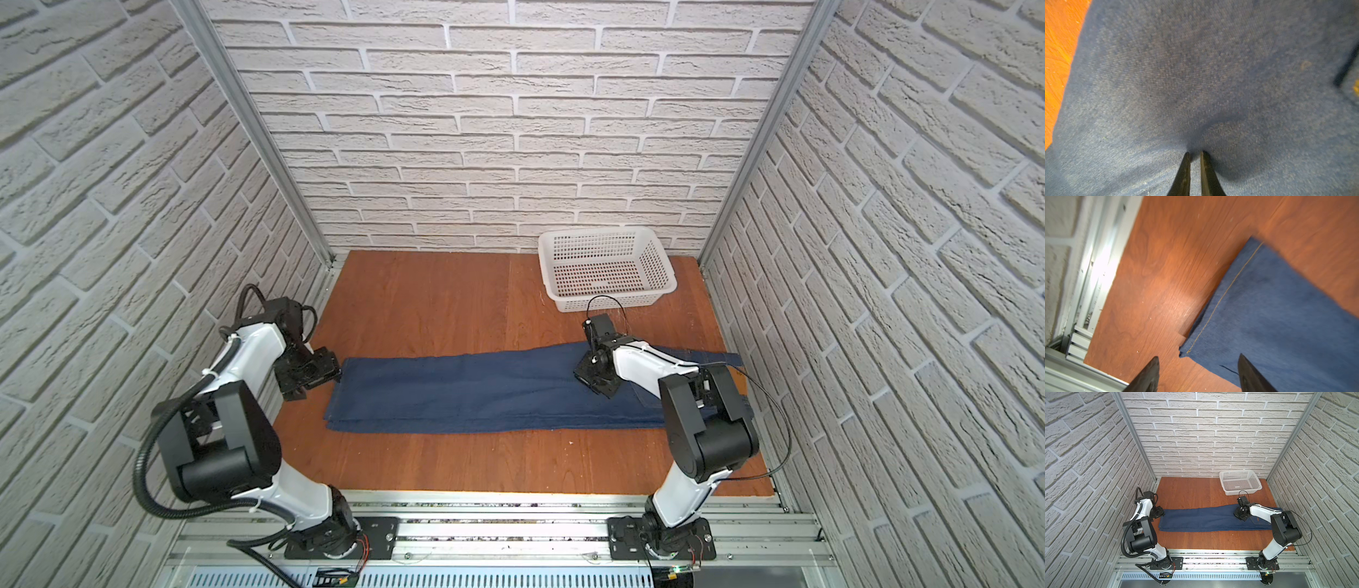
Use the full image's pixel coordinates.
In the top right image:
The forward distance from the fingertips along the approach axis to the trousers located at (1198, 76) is 1 cm.
